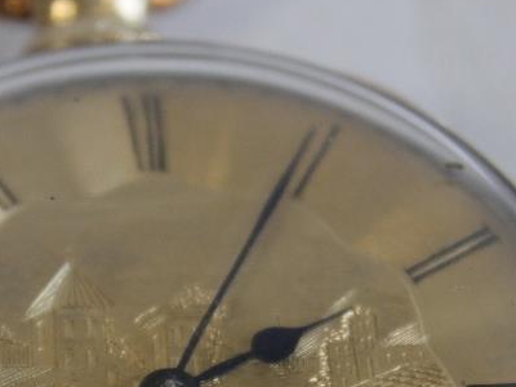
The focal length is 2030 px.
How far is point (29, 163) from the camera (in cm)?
9.0
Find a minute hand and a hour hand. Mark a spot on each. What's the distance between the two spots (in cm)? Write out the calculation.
Minute hand: at (248, 247), depth ≈ 8.7 cm
Hour hand: at (268, 346), depth ≈ 8.4 cm
Gap in the image plane ≈ 0.4 cm
Depth gap = 8.7 - 8.4 = 0.3 cm
Straight-line distance = sqrt(gap in the image plane^2 + depth gap^2) = sqrt(0.4^2 + 0.3^2) = 0.5 cm
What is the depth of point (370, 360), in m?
0.084
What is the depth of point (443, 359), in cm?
8.4
